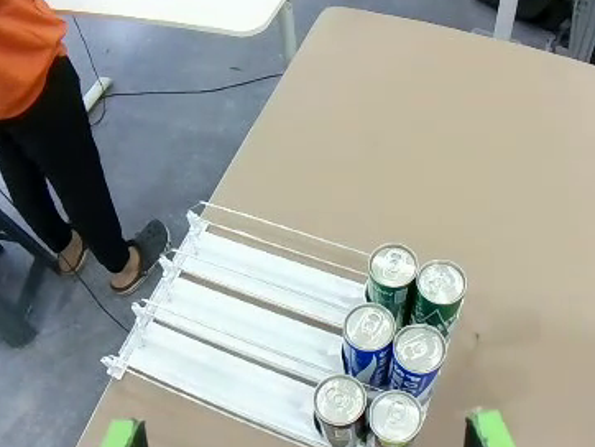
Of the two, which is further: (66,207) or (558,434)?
(66,207)

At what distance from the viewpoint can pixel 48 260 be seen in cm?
179.1

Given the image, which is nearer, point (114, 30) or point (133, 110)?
point (133, 110)

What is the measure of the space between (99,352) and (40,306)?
28.9cm

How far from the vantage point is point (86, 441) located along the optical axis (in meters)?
0.661

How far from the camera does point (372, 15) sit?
1.057 meters

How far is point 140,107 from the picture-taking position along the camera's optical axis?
7.450 feet

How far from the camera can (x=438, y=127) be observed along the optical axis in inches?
34.95

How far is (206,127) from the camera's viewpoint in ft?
7.163

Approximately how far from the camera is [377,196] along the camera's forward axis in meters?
0.826

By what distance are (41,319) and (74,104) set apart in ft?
2.870

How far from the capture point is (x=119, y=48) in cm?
249.8

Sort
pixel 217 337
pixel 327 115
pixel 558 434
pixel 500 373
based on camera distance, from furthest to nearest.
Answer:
pixel 327 115
pixel 217 337
pixel 500 373
pixel 558 434

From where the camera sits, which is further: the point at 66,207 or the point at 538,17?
the point at 538,17

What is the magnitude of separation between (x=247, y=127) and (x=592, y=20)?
4.212 ft

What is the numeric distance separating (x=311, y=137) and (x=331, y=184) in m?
0.097

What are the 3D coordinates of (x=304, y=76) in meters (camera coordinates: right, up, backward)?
(0.012, 0.248, -0.975)

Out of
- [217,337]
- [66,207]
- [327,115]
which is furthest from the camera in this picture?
[66,207]

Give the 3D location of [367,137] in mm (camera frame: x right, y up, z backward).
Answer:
(106, 132, -888)

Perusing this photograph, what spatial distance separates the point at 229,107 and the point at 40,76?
120.9 cm

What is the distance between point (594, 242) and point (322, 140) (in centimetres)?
42.7

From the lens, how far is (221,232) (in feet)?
2.661

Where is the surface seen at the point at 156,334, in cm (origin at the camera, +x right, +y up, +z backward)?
(-17.9, -14.0, -72.6)
